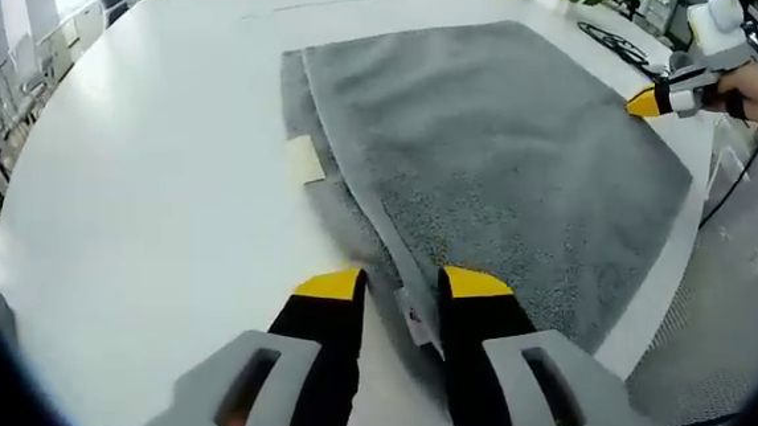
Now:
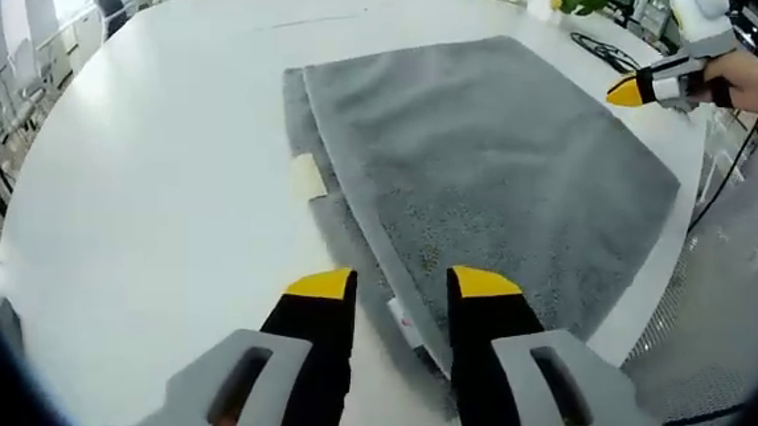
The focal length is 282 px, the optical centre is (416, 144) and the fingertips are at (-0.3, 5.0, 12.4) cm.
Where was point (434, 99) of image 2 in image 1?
[438, 83]
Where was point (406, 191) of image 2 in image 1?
[412, 175]
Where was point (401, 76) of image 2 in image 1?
[405, 58]
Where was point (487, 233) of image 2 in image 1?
[499, 224]
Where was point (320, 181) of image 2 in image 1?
[318, 165]
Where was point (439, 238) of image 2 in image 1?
[448, 229]
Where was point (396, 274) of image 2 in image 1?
[404, 265]
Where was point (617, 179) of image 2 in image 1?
[630, 170]
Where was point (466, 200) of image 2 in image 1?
[476, 188]
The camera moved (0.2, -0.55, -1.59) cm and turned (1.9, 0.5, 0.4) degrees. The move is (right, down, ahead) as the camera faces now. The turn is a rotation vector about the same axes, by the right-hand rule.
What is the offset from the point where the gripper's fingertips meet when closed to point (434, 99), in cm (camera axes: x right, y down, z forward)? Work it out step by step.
In image 1: (438, 83)
Lens distortion: small
With the camera's turn undone = (438, 83) rotated by (-1.9, -0.5, -0.4) degrees = (435, 93)
Disparity in y = 93 - 99 = -6 px, too small to triangulate
Estimated depth ≈ 28.0 cm
Right of the camera = (x - centre x) * depth / focal length = (434 - 416) * 28.0 / 282 = 1.8 cm
Down from the camera = (y - centre y) * depth / focal length = (99 - 144) * 28.0 / 282 = -4.5 cm
Offset = (right, down, depth) - fingertips = (1.8, -4.5, 28.0) - (-0.3, 5.0, 12.4) = (2.1, -9.5, 15.6) cm
Between the fingers? no
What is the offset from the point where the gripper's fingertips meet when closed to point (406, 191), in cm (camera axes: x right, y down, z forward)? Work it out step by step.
In image 1: (412, 175)
Lens distortion: small
With the camera's turn undone = (412, 175) rotated by (-1.9, -0.5, -0.4) degrees = (410, 185)
Disparity in y = 185 - 191 = -6 px, too small to triangulate
Estimated depth ≈ 19.0 cm
Right of the camera = (x - centre x) * depth / focal length = (406 - 416) * 19.0 / 282 = -0.7 cm
Down from the camera = (y - centre y) * depth / focal length = (191 - 144) * 19.0 / 282 = 3.2 cm
Offset = (right, down, depth) - fingertips = (-0.7, 3.2, 19.0) - (-0.3, 5.0, 12.4) = (-0.4, -1.8, 6.6) cm
Between the fingers? no
